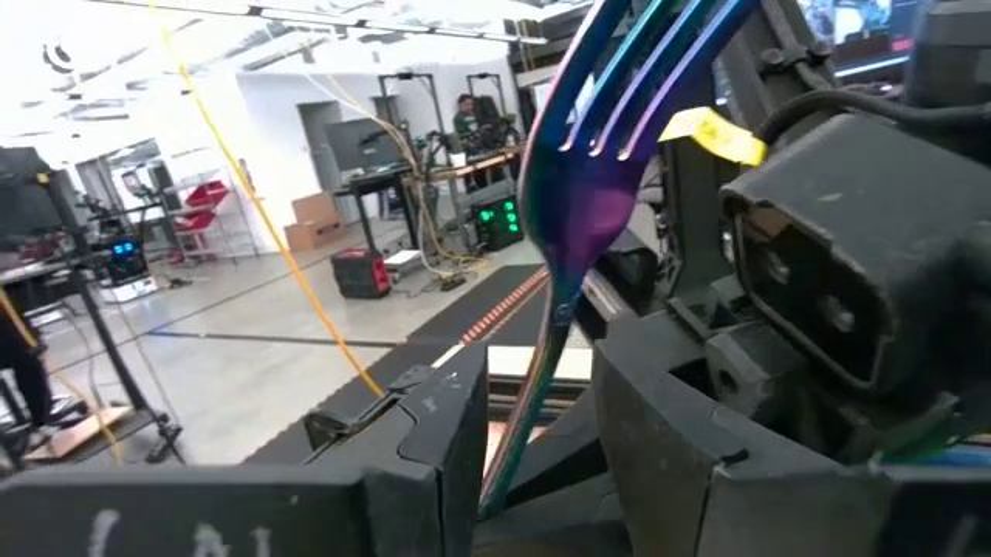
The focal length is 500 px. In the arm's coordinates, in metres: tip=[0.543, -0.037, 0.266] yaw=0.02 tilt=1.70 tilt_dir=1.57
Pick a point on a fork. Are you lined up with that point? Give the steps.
Fork: at (596, 147)
Spot straight below the gripper: (545, 370)
Offset right in the image ≈ 0.017 m
Offset up in the image ≈ -0.006 m (measured parallel to the ground, though from here the point appears above the landing spot)
Image right, in the arm's axes = (cos(yaw), sin(yaw)) = (cos(0.02), sin(0.02)) = (1.000, 0.020)
Image up, in the arm's axes = (-sin(yaw), cos(yaw)) = (-0.020, 1.000)
Move = offset right · image right + offset up · image up = 0.017 · (1.000, 0.020) + (-0.006) · (-0.020, 1.000) = (0.017, -0.006) m
New position = tip + move = (0.543, -0.037) + (0.017, -0.006) = (0.560, -0.043) m
Length of the move = √(0.017² + (-0.006)²) = 0.018 m
Lined up (within 0.02 m)? 0.018 < 0.02, so yes
